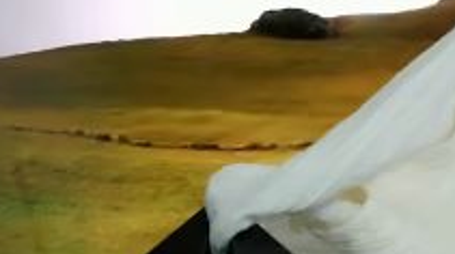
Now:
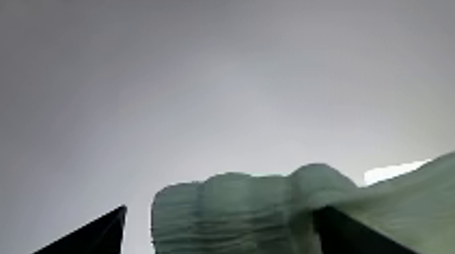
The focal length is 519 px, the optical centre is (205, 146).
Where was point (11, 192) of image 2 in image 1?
out of view
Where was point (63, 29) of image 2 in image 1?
out of view
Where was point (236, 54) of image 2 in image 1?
out of view
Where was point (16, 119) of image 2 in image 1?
out of view
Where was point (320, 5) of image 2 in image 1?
out of view
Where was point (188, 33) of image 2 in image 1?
out of view
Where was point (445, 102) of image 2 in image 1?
out of view
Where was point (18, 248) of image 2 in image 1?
out of view
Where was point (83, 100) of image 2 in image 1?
out of view
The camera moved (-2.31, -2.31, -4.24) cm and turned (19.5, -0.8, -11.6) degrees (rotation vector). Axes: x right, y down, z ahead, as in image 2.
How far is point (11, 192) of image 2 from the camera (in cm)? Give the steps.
Same point in image 1: out of view, so can't triangulate
Estimated depth ~ 39.7 cm
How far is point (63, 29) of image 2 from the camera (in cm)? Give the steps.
Same point in image 1: out of view, so can't triangulate
Estimated depth ~ 44.1 cm
